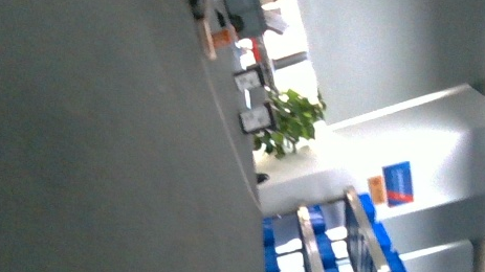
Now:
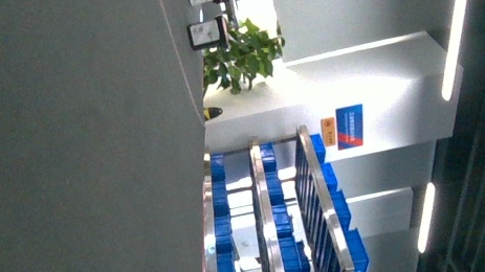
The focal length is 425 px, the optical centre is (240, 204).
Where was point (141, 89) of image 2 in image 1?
[206, 197]
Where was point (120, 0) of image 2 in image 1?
[185, 117]
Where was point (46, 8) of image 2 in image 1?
[131, 157]
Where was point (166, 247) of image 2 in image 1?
out of view
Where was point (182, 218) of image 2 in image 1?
out of view
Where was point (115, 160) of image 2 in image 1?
out of view
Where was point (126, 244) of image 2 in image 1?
out of view
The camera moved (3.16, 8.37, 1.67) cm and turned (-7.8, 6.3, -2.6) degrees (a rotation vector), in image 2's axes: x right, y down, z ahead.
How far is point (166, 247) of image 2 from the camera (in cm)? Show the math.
In image 1: out of view, so can't triangulate
Depth by eye ~ 72.3 cm
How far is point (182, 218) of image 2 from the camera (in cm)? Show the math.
In image 1: out of view, so can't triangulate
Depth by eye ~ 88.4 cm
